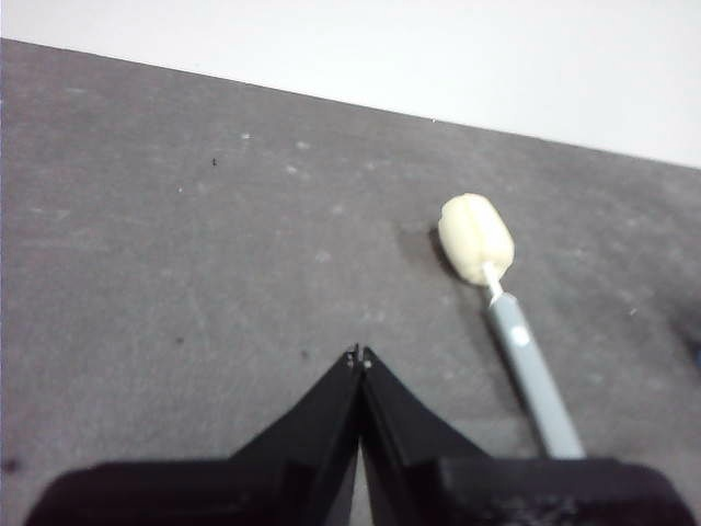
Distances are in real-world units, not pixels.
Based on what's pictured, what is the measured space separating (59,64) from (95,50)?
67mm

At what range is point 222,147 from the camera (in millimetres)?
510

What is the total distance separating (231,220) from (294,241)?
0.174 ft

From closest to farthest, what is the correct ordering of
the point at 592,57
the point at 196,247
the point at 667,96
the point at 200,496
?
the point at 200,496 → the point at 196,247 → the point at 592,57 → the point at 667,96

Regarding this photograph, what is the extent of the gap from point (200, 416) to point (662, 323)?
15.32 inches

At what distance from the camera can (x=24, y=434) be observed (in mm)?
219

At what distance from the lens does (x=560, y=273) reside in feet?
1.52

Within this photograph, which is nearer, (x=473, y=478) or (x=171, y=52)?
(x=473, y=478)

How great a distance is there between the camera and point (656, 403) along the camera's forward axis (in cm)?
34.2

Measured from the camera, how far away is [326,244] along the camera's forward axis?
406 mm

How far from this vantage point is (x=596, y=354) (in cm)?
37.3

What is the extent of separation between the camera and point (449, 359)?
0.33m

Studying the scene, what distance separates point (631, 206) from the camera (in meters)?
0.66

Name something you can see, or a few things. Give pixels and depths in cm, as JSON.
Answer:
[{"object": "cup brush", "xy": [498, 307], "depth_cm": 35.9}]

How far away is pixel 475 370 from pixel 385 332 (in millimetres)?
64

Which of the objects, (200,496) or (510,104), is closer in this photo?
(200,496)

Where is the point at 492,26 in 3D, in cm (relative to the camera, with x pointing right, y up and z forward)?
(18.8, 33.3, 70.2)

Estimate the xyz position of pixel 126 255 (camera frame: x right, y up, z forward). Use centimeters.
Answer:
(-15.5, 0.5, 33.4)
